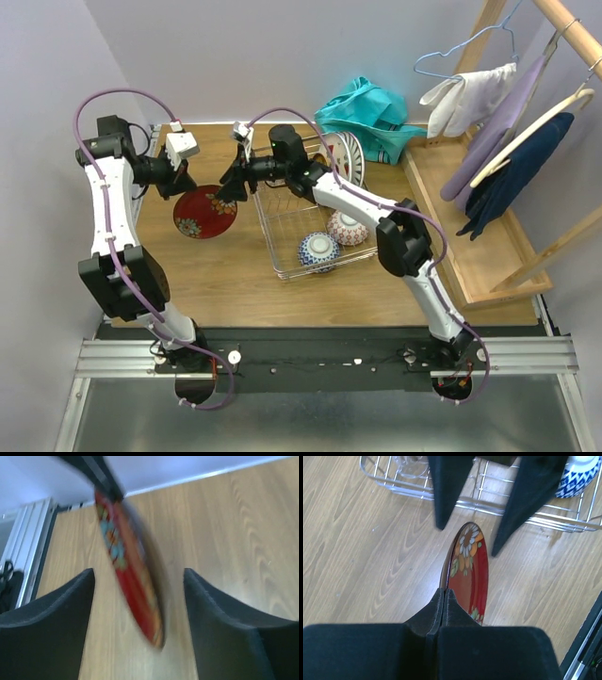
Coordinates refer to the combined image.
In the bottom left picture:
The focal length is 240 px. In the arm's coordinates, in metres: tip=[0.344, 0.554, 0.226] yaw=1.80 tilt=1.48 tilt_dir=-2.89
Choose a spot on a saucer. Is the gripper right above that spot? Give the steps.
Saucer: pixel (131, 577)
Spot straight below the gripper: (138, 573)
Error right in the picture ~ -0.004 m
Error up in the picture ~ -0.004 m
Picture right, in the arm's axes = (cos(yaw), sin(yaw)) = (cos(1.80), sin(1.80)) = (-0.227, 0.974)
Picture up, in the arm's axes = (-sin(yaw), cos(yaw)) = (-0.974, -0.227)
Move = error right * picture right + error up * picture up = -0.004 * (-0.227, 0.974) + (-0.004) * (-0.974, -0.227) = (0.005, -0.003) m
New position = tip + move = (0.344, 0.554) + (0.005, -0.003) = (0.349, 0.551) m
Length of the move = sqrt(0.005**2 + (-0.003)**2) = 0.006 m
Lined up (within 0.02 m)? 0.006 < 0.02, so yes
